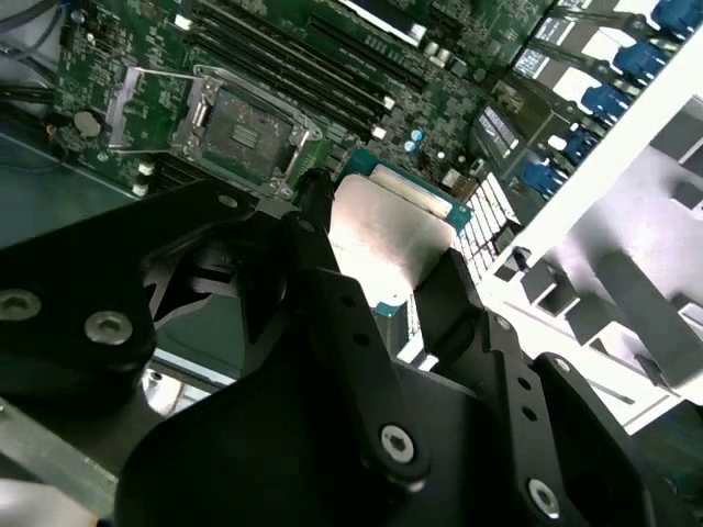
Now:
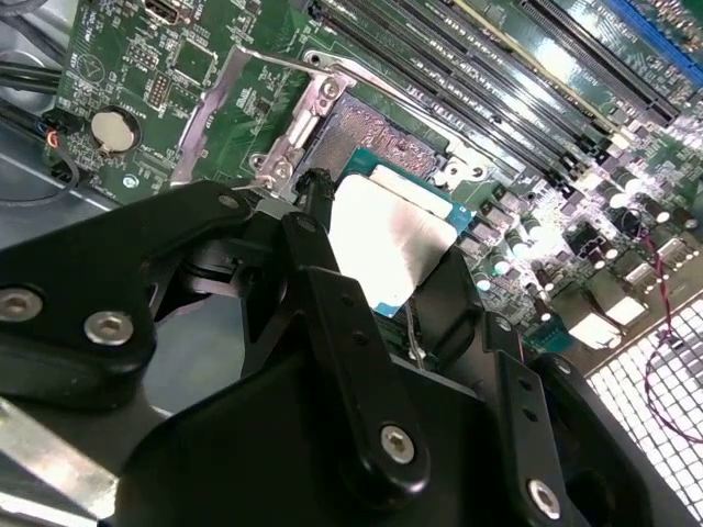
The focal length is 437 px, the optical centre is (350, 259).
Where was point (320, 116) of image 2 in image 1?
[209, 105]
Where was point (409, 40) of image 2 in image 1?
[252, 53]
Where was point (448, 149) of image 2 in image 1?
[293, 120]
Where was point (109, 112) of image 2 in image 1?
[83, 112]
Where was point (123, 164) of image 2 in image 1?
[96, 145]
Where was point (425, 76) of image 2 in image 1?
[267, 74]
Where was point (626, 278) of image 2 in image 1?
hidden
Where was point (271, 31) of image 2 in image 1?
[172, 55]
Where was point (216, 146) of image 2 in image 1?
[152, 129]
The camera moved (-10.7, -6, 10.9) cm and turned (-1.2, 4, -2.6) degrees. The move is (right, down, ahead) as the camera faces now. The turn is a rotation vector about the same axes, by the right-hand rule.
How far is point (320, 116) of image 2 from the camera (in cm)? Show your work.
Match in image 1: (209, 105)
Lens distortion: small
Without the rotation = (209, 105) rotated by (1.2, -4, 2.6) degrees = (181, 83)
Disparity in x = 181 − 320 = -139 px
Pixels from centre = 181 − 350 = -169 px
Depth = (focal length × move right − pixels from centre × move ahead) ÷ disparity = (437 × (-10.7) − (-169) × 10.9) ÷ (-139) = (-4675.9 − (-1842.1)) ÷ (-139) = -2833.8 ÷ (-139) = 20.4 cm
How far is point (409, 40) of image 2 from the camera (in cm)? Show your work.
Match in image 1: (252, 53)
Lens distortion: small
Without the rotation = (252, 53) rotated by (1.2, -4, 2.6) degrees = (228, 33)
Disparity in x = 228 − 409 = -181 px
Pixels from centre = 228 − 350 = -122 px
Depth = (focal length × move right − pixels from centre × move ahead) ÷ disparity = (437 × (-10.7) − (-122) × 10.9) ÷ (-181) = (-4675.9 − (-1329.8)) ÷ (-181) = -3346.1 ÷ (-181) = 18.5 cm
